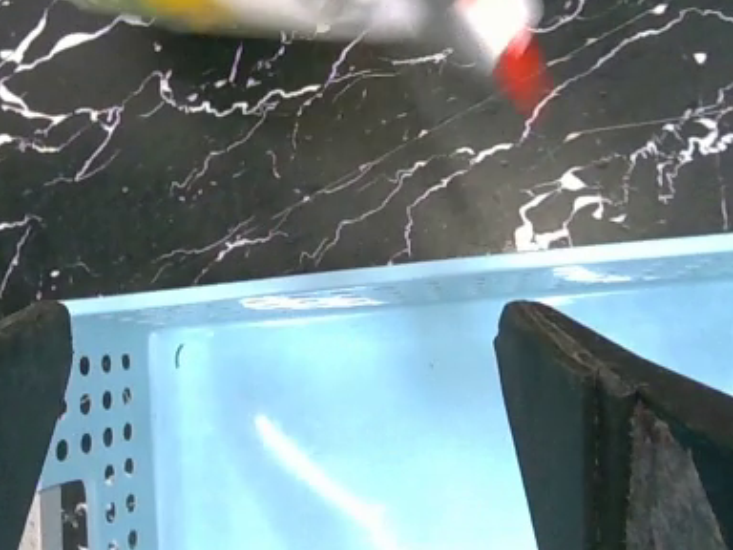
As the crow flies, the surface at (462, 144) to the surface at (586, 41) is 69 mm.
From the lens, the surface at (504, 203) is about 322 mm away.
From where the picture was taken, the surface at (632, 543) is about 95 mm away.
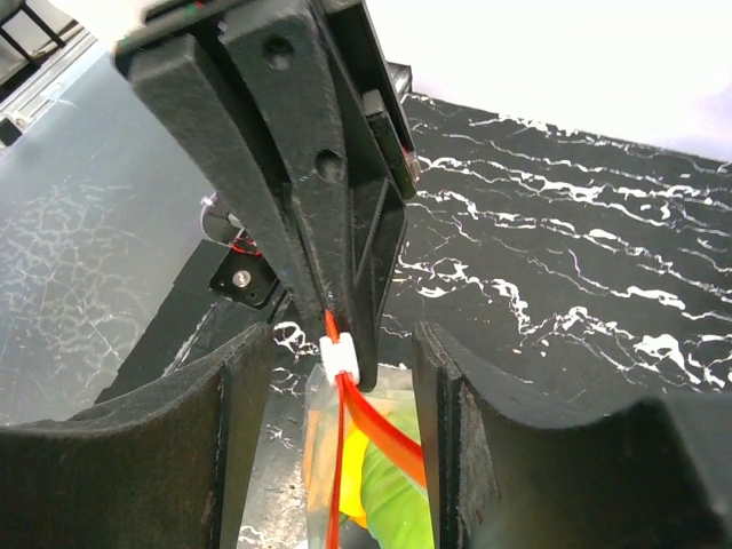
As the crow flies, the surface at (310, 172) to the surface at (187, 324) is 387 mm.
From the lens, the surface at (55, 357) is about 469 mm away.
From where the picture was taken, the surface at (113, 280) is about 511 mm away.
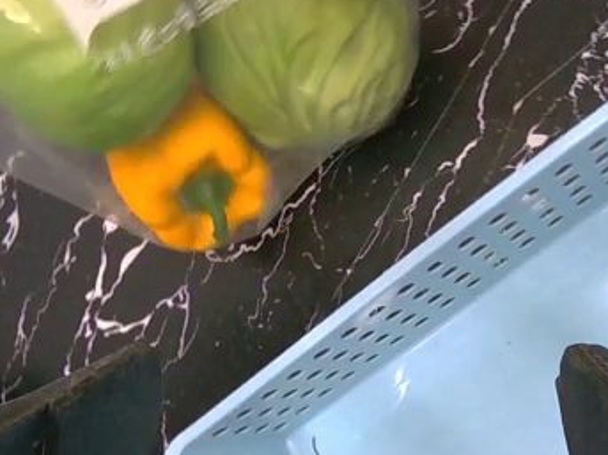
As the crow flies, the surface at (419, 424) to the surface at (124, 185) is 172 mm.
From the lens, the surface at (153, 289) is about 422 mm away.
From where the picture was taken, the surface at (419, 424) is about 325 mm away.
